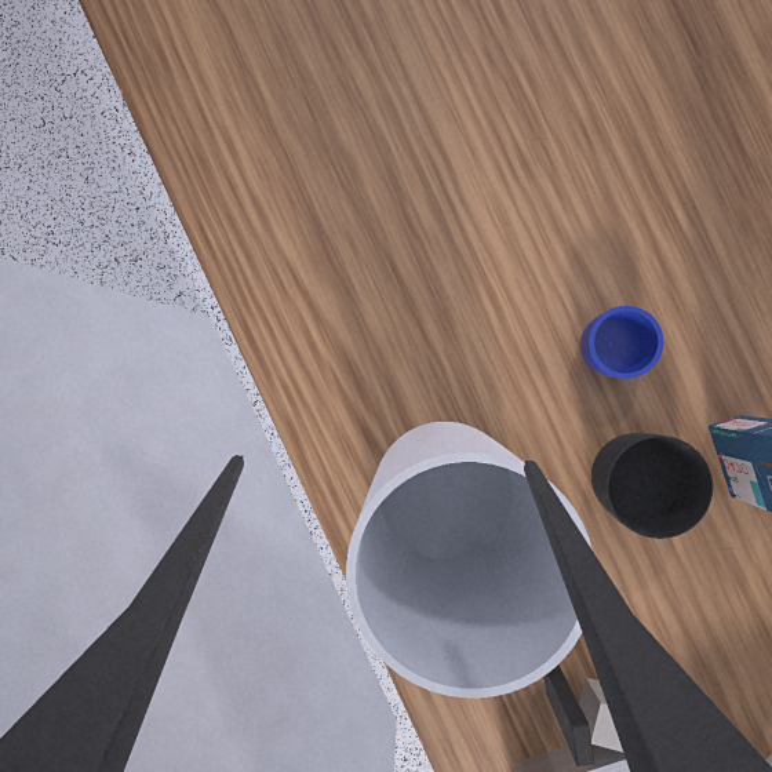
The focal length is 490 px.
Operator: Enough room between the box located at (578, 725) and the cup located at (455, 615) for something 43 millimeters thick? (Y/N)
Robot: Y
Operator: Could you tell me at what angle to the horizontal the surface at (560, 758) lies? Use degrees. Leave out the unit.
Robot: 90
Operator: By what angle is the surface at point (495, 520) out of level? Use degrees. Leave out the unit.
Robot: 1
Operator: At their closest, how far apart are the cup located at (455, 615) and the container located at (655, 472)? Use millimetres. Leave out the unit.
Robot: 47
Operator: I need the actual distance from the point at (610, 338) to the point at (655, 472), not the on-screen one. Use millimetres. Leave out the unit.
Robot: 93
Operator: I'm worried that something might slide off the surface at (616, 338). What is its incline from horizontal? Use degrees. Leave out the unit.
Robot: 0
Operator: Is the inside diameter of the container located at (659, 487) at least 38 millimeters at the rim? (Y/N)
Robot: Y
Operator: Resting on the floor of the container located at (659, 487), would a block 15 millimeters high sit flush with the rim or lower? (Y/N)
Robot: Y
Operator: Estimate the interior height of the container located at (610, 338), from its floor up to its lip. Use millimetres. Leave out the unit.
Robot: 19
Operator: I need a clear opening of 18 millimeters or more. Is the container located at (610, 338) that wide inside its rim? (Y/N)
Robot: Y
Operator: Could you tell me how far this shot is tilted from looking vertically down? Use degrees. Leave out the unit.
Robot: 3
